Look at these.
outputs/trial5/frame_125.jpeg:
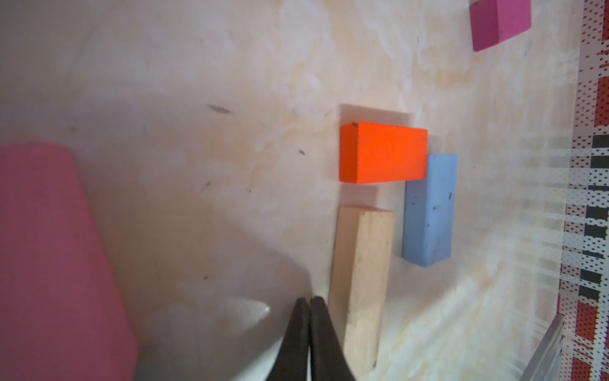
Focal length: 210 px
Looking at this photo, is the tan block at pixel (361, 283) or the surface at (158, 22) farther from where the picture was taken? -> tan block at pixel (361, 283)
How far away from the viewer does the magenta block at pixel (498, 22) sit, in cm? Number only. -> 13.9
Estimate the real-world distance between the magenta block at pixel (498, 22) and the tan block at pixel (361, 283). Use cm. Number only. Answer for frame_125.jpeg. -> 17.8
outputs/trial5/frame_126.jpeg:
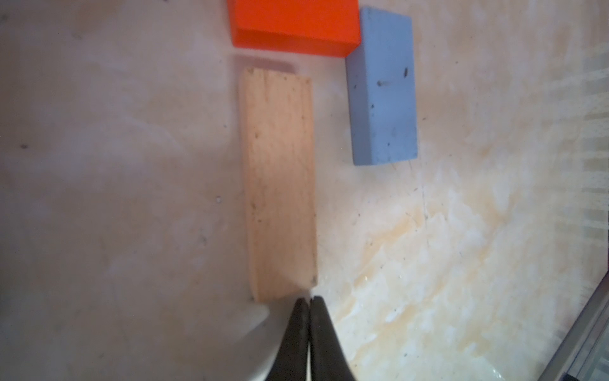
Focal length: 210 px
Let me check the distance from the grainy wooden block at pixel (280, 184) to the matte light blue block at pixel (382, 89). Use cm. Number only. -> 5.9
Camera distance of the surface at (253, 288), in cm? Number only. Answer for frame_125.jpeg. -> 8.4
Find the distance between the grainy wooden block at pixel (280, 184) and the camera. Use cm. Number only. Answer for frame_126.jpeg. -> 7.6
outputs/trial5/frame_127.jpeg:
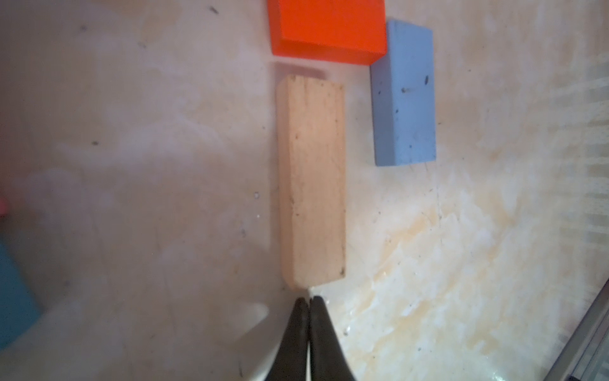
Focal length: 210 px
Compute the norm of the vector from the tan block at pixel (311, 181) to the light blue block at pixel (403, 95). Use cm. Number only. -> 5.9
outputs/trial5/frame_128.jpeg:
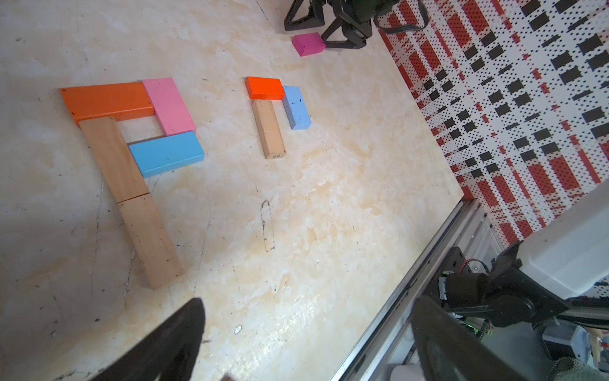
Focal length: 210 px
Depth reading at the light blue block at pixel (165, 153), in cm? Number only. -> 20.9
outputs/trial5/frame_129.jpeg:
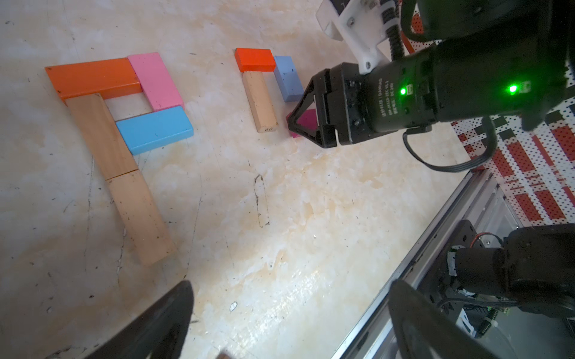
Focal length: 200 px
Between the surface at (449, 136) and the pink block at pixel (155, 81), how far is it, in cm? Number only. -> 56.0
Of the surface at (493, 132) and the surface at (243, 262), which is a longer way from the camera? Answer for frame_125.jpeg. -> surface at (493, 132)
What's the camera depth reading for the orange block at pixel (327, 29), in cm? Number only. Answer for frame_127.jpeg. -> 8.2
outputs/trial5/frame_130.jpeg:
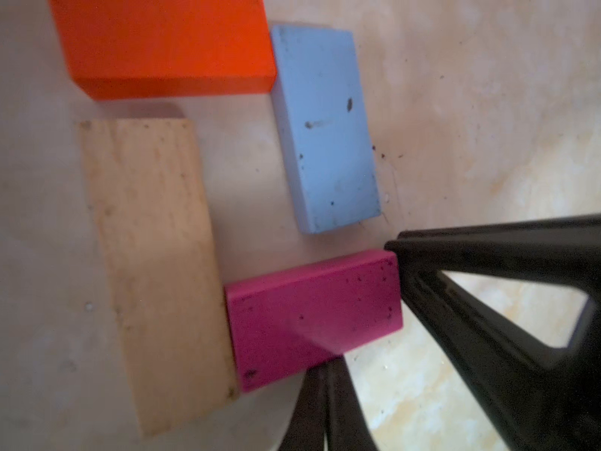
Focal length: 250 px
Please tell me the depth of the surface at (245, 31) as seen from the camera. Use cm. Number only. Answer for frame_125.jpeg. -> 7.3
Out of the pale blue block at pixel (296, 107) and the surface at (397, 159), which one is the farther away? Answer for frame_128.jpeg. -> surface at (397, 159)
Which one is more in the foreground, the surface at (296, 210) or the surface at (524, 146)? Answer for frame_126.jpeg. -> surface at (296, 210)
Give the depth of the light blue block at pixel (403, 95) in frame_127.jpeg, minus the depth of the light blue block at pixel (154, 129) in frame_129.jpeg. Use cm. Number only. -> -9.4
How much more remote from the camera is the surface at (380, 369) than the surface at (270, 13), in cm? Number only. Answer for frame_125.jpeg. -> 5.5
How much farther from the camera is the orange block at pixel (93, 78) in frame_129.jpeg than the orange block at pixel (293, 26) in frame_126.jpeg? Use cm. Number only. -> 10.7
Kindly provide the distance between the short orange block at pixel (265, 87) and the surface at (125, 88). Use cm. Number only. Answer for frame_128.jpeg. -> 15.4
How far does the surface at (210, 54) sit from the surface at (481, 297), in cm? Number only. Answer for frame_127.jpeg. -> 22.7
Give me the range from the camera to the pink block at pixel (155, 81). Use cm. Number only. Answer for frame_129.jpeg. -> 20.4
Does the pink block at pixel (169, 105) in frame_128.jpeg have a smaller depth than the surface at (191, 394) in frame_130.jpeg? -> no
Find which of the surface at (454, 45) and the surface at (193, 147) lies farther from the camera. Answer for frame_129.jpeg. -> surface at (193, 147)
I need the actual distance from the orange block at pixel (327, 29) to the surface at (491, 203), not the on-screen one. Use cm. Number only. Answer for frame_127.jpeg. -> 17.0
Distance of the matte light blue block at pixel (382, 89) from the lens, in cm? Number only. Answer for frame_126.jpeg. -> 9.2
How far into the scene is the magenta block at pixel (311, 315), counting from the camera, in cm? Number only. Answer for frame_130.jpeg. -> 8.1
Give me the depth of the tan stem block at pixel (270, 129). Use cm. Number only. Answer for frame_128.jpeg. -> 28.1
